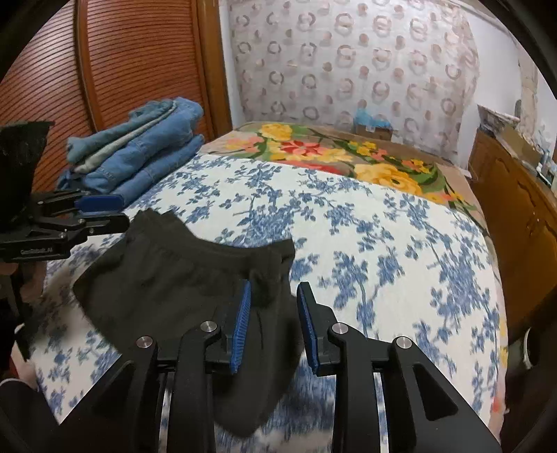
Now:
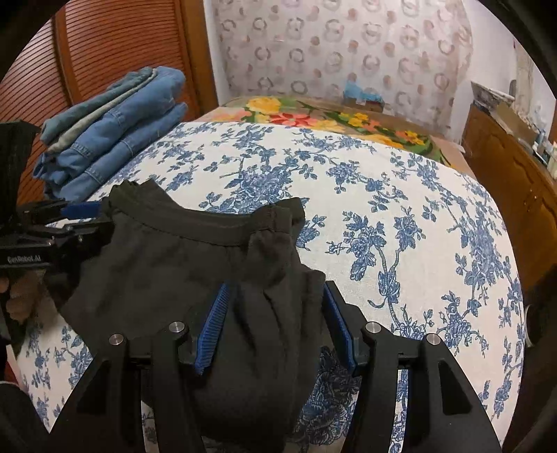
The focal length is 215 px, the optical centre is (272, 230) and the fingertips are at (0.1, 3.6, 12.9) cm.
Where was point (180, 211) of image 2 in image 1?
[197, 241]
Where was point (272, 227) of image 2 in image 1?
[268, 264]
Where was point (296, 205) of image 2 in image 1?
[289, 245]
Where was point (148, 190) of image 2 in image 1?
[168, 221]
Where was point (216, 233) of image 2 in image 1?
[226, 262]
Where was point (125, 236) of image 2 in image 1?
[147, 257]
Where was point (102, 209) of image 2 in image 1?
[127, 232]
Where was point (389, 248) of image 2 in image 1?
[370, 284]
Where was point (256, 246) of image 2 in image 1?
[254, 278]
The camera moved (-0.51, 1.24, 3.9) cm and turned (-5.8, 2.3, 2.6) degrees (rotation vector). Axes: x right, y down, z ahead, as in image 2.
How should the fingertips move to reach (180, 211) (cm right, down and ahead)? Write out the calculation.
Match in image 1: (197, 241)
Lens distortion: too large to triangulate
Estimated depth: about 16.2 cm
Right of the camera: about -7.5 cm
Down from the camera: about -1.6 cm
From the fingertips = (right, down, depth) - fingertips = (-7.5, -1.6, 16.2) - (0.1, 3.6, 12.9) = (-7.6, -5.2, 3.3) cm
Between the fingers? no
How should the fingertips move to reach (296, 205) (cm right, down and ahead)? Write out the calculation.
Match in image 1: (289, 245)
Lens distortion: small
With the camera's turn undone = (289, 245) rotated by (5.8, -2.3, -2.6) degrees = (280, 223)
Parallax in y = 223 - 205 = 18 px
Pixels from centre = 223 - 230 = -7 px
Depth = (focal length * move down - pixels from centre * move ahead) / parallax = (215 * 1.24 - (-7) * 3.9) / 18 = (266.6 - (-27.3)) / 18 = 293.9 / 18 = 16.3 cm
Right of the camera = (x - centre x) * depth / focal length = (296 - 272) * 16.3 / 215 = 1.8 cm
Down from the camera = (y - centre y) * depth / focal length = (205 - 230) * 16.3 / 215 = -1.9 cm
From the fingertips = (right, down, depth) - fingertips = (1.8, -1.9, 16.3) - (0.1, 3.6, 12.9) = (1.7, -5.5, 3.4) cm
Between the fingers? no
